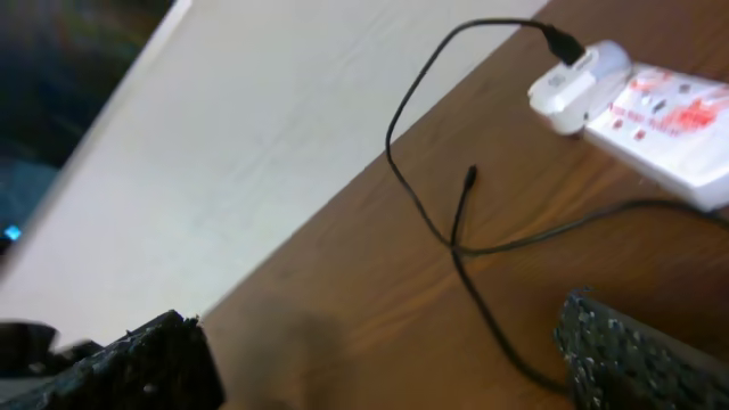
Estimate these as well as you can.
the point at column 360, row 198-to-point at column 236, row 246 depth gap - 16.0 centimeters
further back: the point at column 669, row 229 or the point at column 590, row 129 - The point at column 590, row 129
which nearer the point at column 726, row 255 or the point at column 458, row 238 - The point at column 726, row 255
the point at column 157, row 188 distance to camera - 65.6 centimeters
